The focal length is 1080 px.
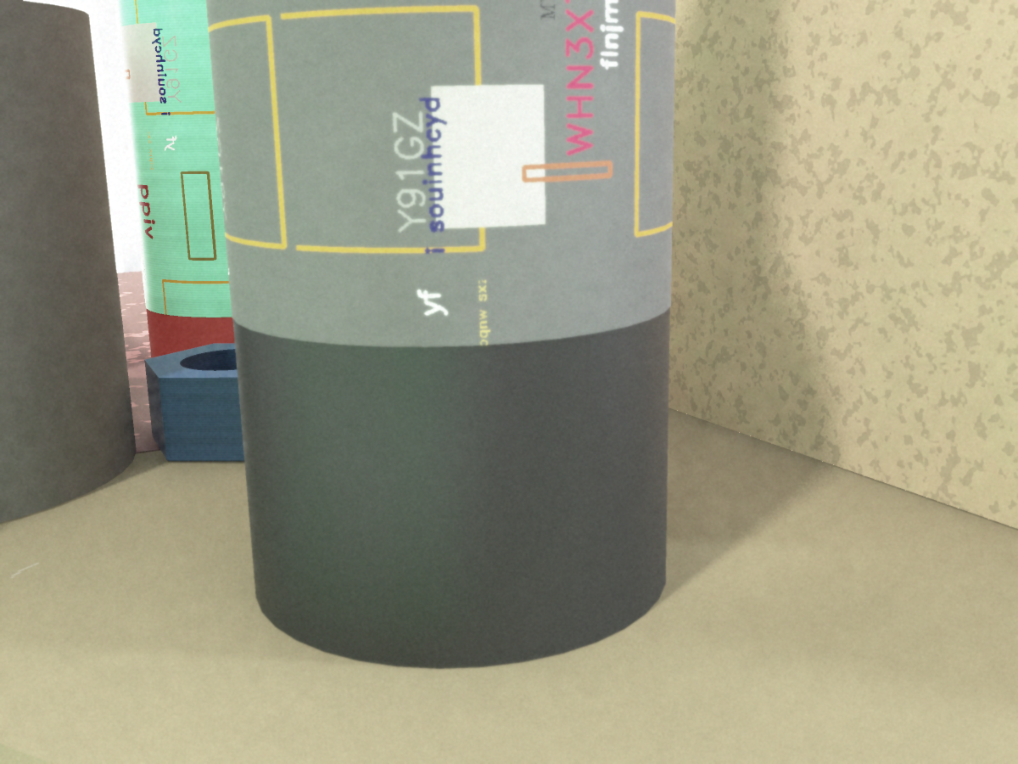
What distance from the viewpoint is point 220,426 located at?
0.211 m

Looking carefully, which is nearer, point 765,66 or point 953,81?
point 953,81

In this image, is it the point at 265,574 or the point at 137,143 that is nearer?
the point at 265,574

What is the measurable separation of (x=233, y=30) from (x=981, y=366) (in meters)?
0.123

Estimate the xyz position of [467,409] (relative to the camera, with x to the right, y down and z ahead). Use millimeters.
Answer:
(-5, 3, 124)

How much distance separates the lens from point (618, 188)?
126 mm

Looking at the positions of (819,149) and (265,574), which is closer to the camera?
(265,574)

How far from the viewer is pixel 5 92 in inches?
6.83

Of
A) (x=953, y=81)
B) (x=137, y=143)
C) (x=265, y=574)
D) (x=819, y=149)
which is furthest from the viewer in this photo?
(x=137, y=143)

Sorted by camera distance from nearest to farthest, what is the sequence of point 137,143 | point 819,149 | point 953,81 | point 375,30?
point 375,30 < point 953,81 < point 819,149 < point 137,143

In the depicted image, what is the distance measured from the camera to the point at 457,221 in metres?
0.119

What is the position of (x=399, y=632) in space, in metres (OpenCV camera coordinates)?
(-0.013, 0.030, 0.131)

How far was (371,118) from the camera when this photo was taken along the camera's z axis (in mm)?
117

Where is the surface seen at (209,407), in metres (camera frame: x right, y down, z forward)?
(-0.058, 0.005, 0.210)

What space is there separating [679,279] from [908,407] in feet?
0.210

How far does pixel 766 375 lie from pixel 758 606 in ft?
0.255

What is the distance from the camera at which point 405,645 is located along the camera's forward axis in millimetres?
132

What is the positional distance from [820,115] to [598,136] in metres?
0.087

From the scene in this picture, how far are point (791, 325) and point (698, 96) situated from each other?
52 mm

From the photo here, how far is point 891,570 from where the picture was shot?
0.157 meters

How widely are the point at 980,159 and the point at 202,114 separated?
184 millimetres

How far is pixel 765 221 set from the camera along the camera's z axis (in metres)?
0.210

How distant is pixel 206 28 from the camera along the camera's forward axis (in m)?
0.266
